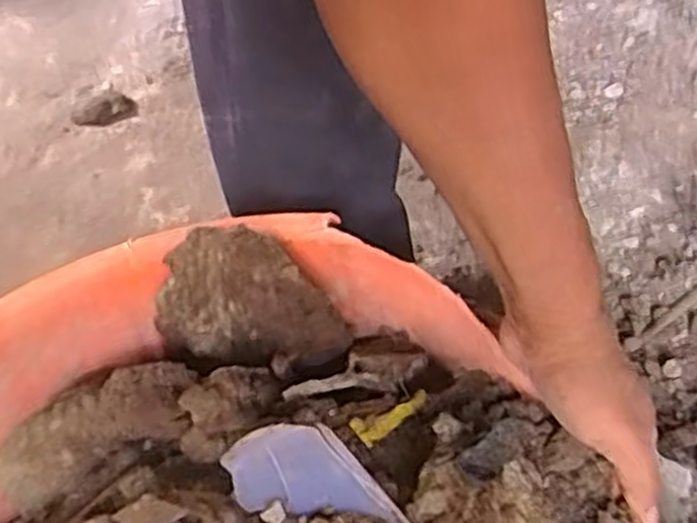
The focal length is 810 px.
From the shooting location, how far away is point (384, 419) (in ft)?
1.458

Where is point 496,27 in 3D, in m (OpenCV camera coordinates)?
(0.060, -0.095, 0.318)

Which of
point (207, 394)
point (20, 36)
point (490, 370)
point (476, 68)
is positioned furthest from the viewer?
point (20, 36)

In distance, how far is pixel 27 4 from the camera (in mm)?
1252

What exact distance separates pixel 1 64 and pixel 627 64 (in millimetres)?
822

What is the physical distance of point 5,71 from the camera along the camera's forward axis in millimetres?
1122

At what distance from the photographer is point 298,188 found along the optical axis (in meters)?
0.567

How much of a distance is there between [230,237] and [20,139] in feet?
2.024

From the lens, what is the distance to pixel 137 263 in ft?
1.711

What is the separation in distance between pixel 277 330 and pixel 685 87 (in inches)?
21.53

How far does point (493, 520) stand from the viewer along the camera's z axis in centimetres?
37.3

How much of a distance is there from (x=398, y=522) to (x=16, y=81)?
928 millimetres

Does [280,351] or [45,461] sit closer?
[45,461]

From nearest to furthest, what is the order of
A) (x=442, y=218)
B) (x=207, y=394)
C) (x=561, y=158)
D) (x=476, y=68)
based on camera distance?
(x=476, y=68) → (x=561, y=158) → (x=207, y=394) → (x=442, y=218)

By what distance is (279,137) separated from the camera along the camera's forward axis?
0.542m

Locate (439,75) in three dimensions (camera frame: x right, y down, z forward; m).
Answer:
(0.038, -0.078, 0.331)

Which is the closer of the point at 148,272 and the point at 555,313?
the point at 555,313

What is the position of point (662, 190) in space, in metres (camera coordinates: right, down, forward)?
(0.295, -0.067, 0.727)

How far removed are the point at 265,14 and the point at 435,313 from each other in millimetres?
210

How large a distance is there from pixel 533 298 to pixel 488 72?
0.403ft

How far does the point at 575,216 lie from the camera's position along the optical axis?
0.383m

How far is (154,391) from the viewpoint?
18.21 inches

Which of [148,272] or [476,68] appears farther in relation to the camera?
[148,272]
